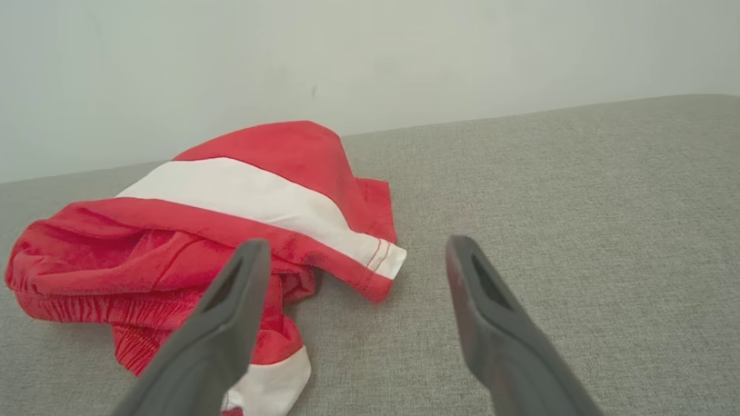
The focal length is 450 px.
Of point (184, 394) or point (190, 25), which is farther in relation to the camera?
point (190, 25)

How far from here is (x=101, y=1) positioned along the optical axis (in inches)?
23.49

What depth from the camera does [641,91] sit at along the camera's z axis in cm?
59.5

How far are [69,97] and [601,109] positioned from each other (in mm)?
712

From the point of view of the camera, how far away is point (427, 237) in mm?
294

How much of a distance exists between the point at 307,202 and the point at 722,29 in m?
0.596

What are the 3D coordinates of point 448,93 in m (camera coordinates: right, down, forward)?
(0.108, -0.157, 0.622)

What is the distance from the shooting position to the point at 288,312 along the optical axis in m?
0.259

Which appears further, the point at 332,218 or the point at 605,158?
the point at 605,158

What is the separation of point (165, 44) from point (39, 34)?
0.595ft

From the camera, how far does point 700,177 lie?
312 millimetres

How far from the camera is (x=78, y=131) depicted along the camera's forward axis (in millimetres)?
695

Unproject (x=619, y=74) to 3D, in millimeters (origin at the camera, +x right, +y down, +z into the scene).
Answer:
(325, -173, 588)

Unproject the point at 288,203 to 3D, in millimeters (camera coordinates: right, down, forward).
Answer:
(-45, -3, 248)

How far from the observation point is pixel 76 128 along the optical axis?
69.3cm

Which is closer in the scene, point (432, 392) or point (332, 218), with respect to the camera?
point (432, 392)

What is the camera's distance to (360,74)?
62.0cm

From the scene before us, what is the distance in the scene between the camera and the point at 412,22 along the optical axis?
58.1 centimetres

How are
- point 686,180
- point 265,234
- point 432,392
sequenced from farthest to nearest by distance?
point 686,180
point 265,234
point 432,392

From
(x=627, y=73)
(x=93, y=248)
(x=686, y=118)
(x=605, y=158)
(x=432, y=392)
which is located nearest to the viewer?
(x=432, y=392)

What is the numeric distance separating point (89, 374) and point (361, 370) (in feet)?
0.514

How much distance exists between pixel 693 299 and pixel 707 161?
16.1 cm

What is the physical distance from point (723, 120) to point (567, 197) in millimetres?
208
